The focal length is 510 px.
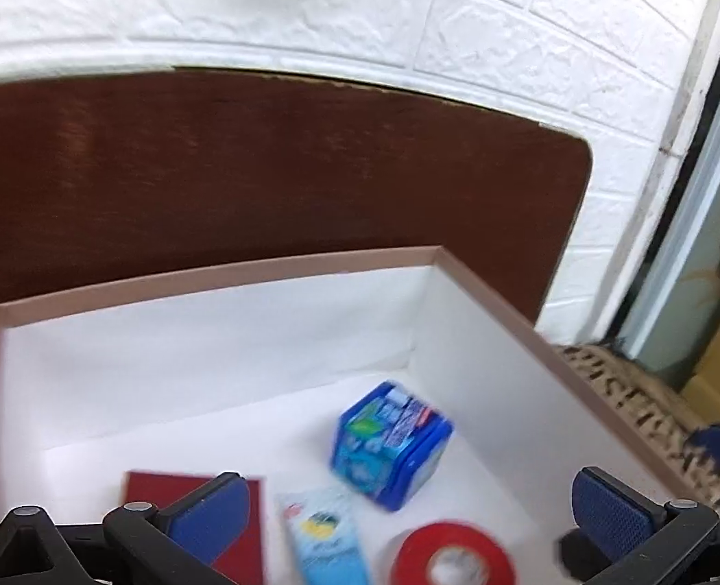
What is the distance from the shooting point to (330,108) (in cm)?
28.7

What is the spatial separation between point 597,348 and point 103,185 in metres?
0.522

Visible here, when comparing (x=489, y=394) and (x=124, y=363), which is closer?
(x=124, y=363)

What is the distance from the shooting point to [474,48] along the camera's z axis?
352 mm

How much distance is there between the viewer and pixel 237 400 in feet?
1.154

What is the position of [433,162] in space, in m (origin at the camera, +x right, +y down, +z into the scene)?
(0.049, -0.089, 0.341)

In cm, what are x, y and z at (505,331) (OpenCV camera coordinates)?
(9.3, 2.4, 32.0)

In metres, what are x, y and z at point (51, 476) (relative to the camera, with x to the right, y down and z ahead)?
(-0.200, 0.108, 0.268)

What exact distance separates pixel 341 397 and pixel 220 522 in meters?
0.271

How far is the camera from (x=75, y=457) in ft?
0.937

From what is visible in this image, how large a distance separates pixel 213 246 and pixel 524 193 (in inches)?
9.67

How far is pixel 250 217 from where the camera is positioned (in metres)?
0.297

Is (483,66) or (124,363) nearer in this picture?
(124,363)

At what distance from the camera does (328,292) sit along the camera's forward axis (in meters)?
0.340

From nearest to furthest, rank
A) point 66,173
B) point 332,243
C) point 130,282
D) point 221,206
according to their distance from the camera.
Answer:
1. point 66,173
2. point 130,282
3. point 221,206
4. point 332,243

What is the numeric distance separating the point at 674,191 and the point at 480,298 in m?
0.473

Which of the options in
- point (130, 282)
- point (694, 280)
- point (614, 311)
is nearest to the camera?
point (130, 282)

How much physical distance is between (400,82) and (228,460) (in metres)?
0.282

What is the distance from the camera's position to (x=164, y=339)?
293 millimetres

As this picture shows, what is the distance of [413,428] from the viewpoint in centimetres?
29.8

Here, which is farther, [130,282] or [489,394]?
[489,394]

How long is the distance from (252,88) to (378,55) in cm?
10.5

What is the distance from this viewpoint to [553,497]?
11.49 inches
